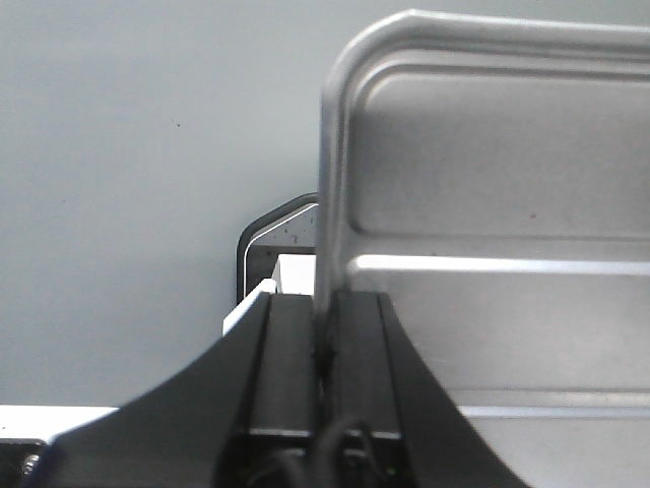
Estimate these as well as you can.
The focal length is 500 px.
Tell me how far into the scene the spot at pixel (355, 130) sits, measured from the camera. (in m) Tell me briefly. Close to 0.126 m.
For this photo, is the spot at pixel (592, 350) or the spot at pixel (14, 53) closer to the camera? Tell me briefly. The spot at pixel (592, 350) is nearer.
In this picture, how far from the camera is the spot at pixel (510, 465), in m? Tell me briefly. Depth: 0.164 m.
